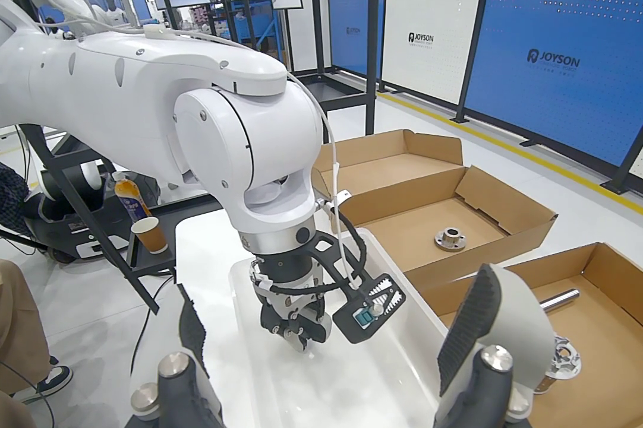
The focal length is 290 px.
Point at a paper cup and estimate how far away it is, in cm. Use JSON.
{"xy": [147, 230], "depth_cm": 82.9}
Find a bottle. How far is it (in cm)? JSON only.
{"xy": [126, 189], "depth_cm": 85.3}
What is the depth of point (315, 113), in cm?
23.2
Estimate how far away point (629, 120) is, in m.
1.412
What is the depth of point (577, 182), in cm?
154.9
